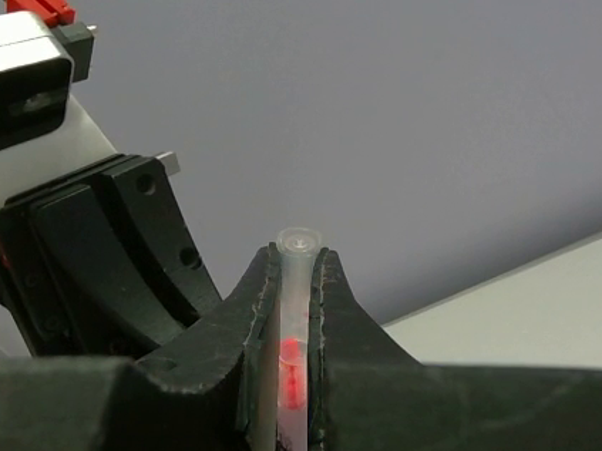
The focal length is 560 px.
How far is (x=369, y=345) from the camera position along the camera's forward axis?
8.6cm

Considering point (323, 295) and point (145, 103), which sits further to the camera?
point (145, 103)

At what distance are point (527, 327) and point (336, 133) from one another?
0.310 metres

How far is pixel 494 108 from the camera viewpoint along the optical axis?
0.624 meters

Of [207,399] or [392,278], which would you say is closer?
[207,399]

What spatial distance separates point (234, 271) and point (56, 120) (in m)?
0.497

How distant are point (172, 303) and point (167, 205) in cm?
3.6

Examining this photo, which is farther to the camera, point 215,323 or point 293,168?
point 293,168

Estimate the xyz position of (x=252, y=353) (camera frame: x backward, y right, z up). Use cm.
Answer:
(-8.3, -0.7, -1.9)

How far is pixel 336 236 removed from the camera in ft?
2.244

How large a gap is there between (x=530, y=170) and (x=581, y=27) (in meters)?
0.174

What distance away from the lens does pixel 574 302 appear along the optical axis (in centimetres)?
63.6

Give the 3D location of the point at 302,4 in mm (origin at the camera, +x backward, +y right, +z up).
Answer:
(-536, 1, 216)

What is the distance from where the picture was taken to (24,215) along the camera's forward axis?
18.9cm

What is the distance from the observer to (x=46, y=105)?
0.190 m

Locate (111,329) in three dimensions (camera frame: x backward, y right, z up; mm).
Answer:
(-200, -66, -36)

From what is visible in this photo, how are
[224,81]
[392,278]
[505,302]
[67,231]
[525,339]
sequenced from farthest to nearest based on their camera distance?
[392,278] > [505,302] > [525,339] > [224,81] > [67,231]

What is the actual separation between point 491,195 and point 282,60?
1.028 feet

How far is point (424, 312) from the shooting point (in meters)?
0.713

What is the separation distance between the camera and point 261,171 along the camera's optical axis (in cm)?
62.4

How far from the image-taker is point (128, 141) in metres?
0.586

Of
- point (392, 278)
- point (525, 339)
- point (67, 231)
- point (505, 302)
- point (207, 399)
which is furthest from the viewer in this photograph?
point (392, 278)

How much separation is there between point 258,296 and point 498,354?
0.577m
